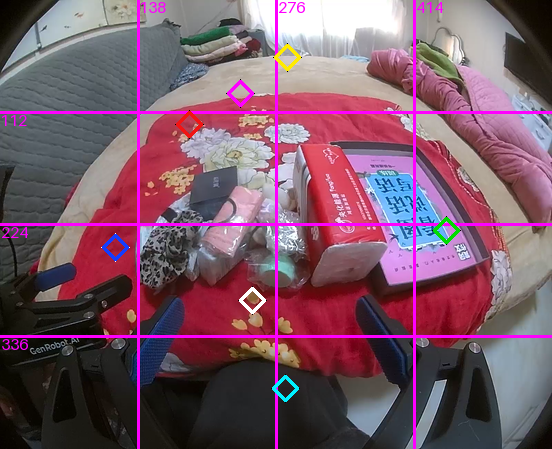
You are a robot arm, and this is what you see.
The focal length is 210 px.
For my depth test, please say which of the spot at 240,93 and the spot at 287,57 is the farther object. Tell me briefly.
The spot at 287,57 is deeper.
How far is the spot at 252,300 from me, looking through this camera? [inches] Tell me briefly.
Its depth is about 9.6 in.
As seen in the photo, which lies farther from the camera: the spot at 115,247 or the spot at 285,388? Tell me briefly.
The spot at 115,247 is further.
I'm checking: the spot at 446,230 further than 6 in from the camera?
yep
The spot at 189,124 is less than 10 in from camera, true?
nope
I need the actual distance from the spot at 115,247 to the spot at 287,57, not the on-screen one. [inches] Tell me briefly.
69.0 in or so.
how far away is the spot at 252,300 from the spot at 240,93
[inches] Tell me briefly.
Looks like 32.0 in.
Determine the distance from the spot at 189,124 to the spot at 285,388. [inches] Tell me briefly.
My estimate is 26.9 in.
